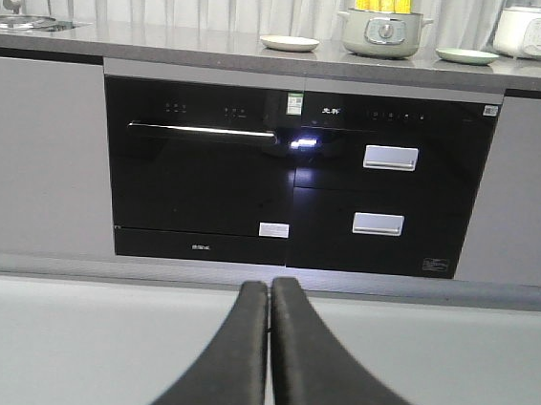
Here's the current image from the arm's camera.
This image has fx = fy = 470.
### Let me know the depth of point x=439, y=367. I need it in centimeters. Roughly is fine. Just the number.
143

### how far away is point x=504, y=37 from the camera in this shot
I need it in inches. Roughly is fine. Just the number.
71

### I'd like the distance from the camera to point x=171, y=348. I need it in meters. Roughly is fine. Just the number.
1.40

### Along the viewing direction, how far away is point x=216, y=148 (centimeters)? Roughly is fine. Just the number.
147

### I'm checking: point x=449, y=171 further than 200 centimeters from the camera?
No

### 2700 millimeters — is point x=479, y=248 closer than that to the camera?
Yes

